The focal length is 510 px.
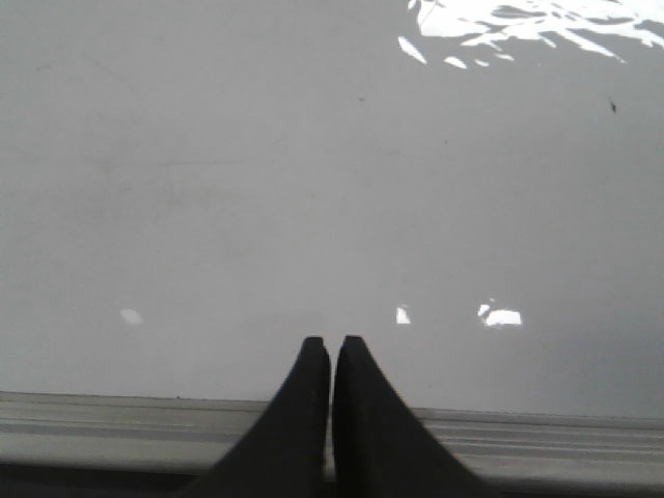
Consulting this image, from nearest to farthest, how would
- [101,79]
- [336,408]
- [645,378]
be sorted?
[336,408], [645,378], [101,79]

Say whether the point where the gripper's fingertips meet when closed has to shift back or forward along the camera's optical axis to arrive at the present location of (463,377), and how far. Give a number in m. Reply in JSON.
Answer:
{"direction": "forward", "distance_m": 0.060}

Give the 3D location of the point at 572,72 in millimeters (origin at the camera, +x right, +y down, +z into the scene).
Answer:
(93, -61, 201)

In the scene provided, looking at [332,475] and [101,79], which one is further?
[101,79]

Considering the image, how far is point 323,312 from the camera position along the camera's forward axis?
18.7 cm

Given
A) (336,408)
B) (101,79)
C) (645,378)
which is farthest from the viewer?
(101,79)

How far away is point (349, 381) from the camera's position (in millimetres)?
92

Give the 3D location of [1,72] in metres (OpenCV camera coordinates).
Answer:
(-0.131, -0.062, 0.205)

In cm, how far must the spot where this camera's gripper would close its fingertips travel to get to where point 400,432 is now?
4.1

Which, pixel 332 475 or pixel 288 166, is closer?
pixel 332 475

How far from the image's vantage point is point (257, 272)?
191mm

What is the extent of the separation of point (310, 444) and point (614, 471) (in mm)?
119

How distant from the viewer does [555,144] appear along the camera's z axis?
0.195m

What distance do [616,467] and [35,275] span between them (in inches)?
8.04

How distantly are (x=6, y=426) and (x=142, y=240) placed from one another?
2.89 inches

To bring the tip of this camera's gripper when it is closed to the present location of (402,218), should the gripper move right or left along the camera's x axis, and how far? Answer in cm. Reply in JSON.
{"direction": "right", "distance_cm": 2.7}

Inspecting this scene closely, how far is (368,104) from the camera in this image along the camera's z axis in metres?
0.201

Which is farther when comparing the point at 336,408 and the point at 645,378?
the point at 645,378

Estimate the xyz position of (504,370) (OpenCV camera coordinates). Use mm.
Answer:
(59, 49, 177)

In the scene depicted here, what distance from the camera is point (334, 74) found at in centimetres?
20.4

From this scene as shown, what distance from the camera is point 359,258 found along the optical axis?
0.190 m

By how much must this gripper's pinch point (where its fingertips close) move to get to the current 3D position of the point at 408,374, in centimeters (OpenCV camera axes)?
(2.7, 1.7, 6.2)

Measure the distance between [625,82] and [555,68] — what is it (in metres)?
0.026

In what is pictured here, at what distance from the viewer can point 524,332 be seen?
18.1 centimetres

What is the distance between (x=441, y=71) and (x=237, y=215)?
0.321 feet

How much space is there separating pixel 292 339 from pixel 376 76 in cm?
10.7

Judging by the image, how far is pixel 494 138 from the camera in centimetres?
19.7
